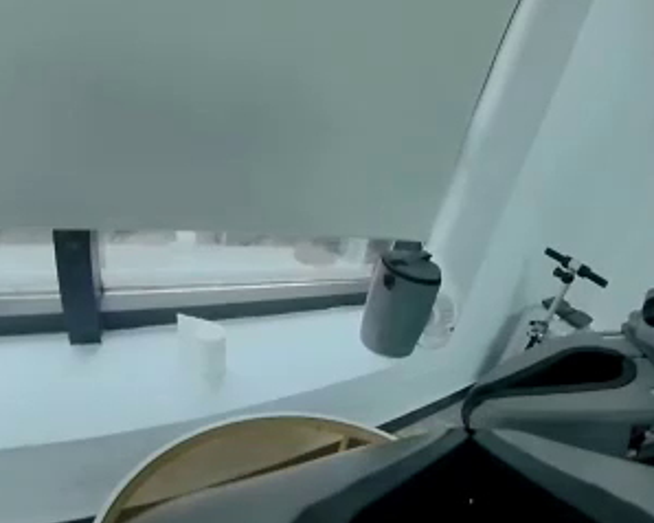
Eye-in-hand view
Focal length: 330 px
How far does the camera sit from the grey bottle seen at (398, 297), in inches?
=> Roughly 35.2 in.
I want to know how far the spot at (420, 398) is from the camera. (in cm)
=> Roughly 114.2 cm.
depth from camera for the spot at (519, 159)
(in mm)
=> Roughly 786 mm.
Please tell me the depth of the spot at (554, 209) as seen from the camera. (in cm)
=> Roughly 95.4 cm.
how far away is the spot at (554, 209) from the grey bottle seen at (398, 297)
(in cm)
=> Roughly 65.3 cm.
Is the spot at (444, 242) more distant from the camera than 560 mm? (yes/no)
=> Yes.
